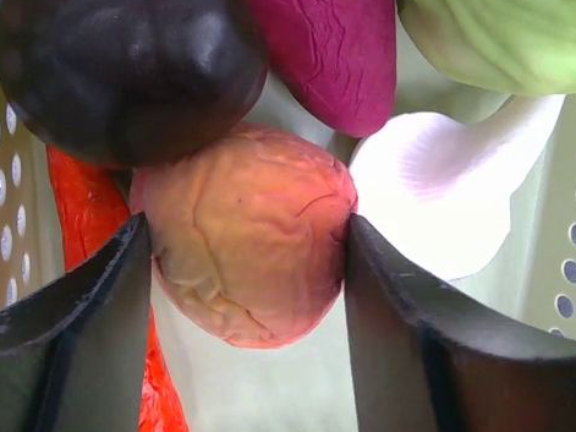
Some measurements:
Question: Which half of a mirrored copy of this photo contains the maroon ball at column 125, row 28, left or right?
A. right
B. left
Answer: A.

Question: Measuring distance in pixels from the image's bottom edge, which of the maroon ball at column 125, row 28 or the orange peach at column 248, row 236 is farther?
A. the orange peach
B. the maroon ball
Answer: B.

